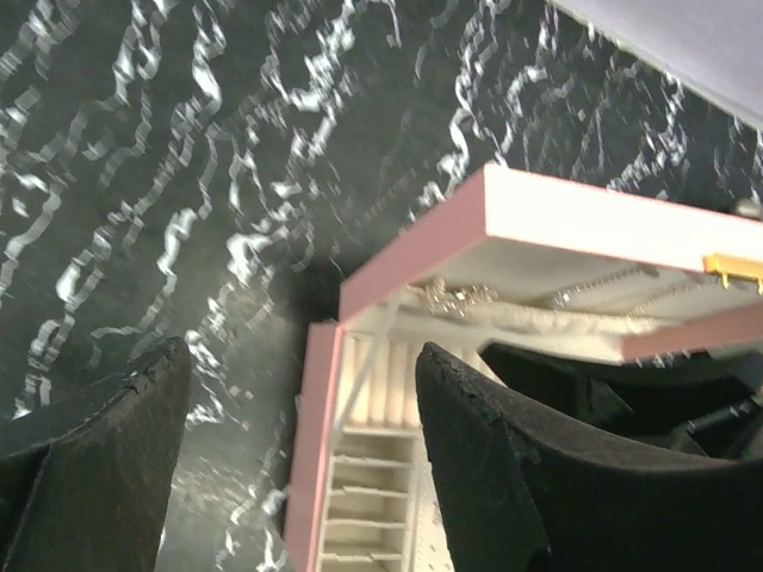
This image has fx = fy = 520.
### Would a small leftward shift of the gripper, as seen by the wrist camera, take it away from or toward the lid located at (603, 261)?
away from

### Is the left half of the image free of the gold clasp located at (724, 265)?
yes

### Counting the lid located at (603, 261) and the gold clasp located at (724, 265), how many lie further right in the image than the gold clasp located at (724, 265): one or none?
none

